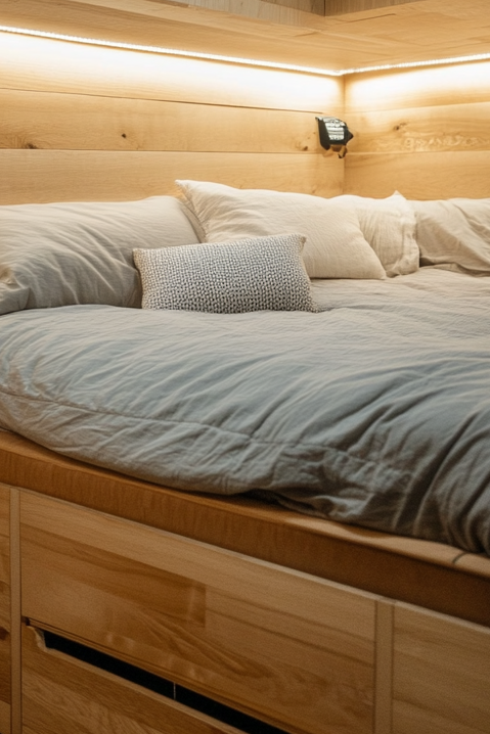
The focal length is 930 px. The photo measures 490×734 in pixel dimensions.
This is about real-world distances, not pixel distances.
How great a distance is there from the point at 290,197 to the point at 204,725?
1.53 m

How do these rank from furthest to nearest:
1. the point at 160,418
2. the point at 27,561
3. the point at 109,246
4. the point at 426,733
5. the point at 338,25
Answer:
1. the point at 338,25
2. the point at 109,246
3. the point at 27,561
4. the point at 160,418
5. the point at 426,733

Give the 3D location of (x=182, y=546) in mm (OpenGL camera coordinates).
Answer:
(-84, -244, -1318)

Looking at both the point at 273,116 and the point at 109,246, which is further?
the point at 273,116

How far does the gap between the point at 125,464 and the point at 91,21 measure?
1.35m

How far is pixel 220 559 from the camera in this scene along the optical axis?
1.27 metres

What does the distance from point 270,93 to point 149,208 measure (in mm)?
963

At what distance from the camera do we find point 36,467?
1.53 meters

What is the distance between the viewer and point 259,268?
201 cm

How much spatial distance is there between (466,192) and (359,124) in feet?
1.78

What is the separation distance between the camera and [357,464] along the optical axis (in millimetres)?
1108

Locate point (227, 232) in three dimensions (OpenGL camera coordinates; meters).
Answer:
(-0.04, 0.34, -2.32)

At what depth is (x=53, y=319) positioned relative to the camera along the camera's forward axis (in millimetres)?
1705

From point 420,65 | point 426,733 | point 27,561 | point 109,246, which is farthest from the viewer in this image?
point 420,65

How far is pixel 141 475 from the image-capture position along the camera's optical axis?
4.44 ft

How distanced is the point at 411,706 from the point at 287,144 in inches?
92.2

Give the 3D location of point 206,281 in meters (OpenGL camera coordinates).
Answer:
(-0.08, 0.18, -1.96)

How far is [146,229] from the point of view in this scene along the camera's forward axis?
221cm

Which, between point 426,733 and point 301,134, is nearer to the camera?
point 426,733

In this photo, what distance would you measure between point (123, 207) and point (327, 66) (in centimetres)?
130

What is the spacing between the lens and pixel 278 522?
1.19 metres

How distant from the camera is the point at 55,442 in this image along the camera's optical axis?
1.47 meters

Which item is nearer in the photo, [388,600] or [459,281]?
[388,600]
